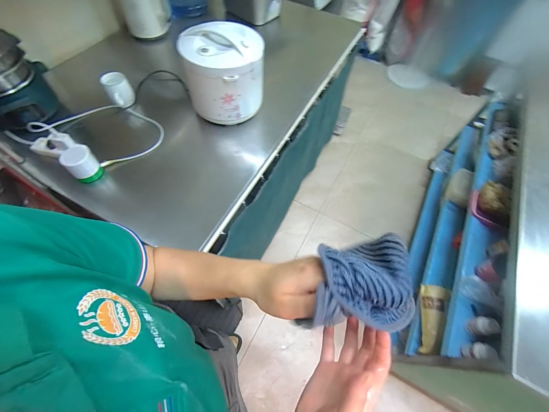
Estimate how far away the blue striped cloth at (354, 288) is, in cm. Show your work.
Endpoints: (295, 320), (412, 320)
Physical span ≈ 11.4 cm
Span in the image = 412 - 295 = 117 px
Focal length ≈ 250 px
Distance from the camera = focal length * physical span / span in the image = 250 * 11.4 / 117 = 24.4 cm
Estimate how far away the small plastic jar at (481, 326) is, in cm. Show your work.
Endpoints: (466, 326), (500, 326)
Physical span ≈ 10.1 cm
Span in the image = 500 - 466 = 34 px
Distance from the camera = focal length * physical span / span in the image = 250 * 10.1 / 34 = 74.3 cm
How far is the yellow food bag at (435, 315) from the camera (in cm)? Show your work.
Endpoints: (435, 285), (427, 355)
Physical span ≈ 26.6 cm
Span in the image = sqrt((435 - 427)^2 + (355 - 285)^2) = 70 px
Distance from the camera = focal length * physical span / span in the image = 250 * 26.6 / 70 = 95.0 cm
